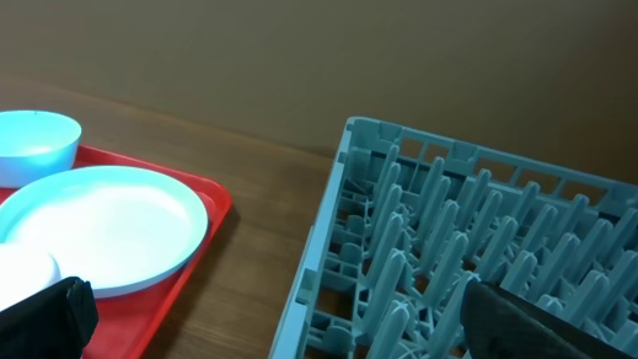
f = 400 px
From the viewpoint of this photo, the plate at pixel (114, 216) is 39.9 cm away.
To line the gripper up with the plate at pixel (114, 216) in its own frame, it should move 16.6 cm to the left and 15.3 cm down.
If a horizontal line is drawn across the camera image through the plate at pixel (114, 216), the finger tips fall below it.
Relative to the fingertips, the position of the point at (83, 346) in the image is lower.
